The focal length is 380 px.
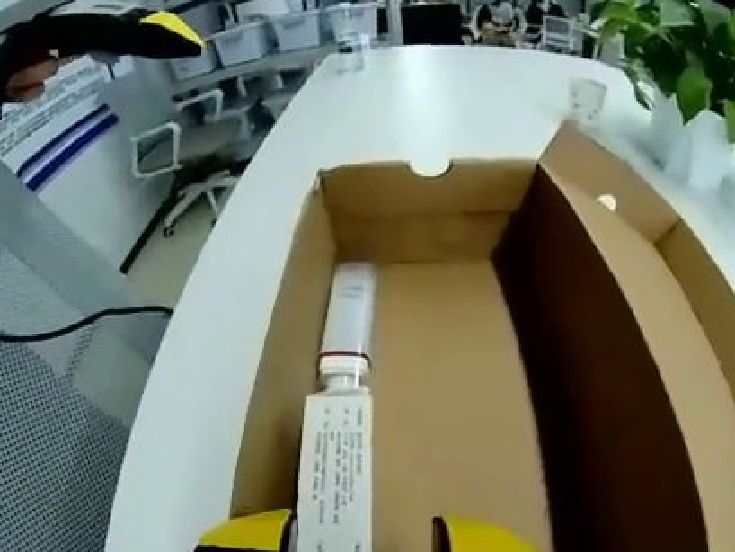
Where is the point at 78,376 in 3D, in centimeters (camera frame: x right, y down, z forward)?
(-20.8, 6.2, 20.8)

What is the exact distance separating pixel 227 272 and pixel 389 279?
0.146 m

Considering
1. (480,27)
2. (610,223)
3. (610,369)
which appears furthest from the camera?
(480,27)

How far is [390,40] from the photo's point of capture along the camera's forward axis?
173.8 centimetres

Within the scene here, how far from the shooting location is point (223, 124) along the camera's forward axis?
1.983 m

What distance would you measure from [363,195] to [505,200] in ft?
0.328

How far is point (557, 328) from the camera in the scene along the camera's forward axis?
20.1 centimetres

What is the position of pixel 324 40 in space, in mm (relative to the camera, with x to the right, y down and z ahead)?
(-245, -1421, 1950)

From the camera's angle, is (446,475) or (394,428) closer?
(446,475)

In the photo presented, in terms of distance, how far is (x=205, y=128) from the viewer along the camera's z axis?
6.576 ft

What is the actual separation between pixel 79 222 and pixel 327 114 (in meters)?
1.521

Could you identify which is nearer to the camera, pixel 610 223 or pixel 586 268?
pixel 586 268

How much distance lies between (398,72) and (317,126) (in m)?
0.423

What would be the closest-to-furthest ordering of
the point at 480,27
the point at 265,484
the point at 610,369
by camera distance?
the point at 265,484 < the point at 610,369 < the point at 480,27

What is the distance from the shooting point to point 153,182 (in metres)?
1.947

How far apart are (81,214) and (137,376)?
1731mm

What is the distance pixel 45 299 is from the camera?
0.198 meters

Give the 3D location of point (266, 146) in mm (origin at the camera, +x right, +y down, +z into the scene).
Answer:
(-152, -203, 550)

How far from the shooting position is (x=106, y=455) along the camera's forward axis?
203 mm

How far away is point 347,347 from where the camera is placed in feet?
0.686

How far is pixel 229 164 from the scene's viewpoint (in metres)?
2.156

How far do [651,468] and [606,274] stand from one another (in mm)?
91

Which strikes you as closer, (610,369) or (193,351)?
(610,369)
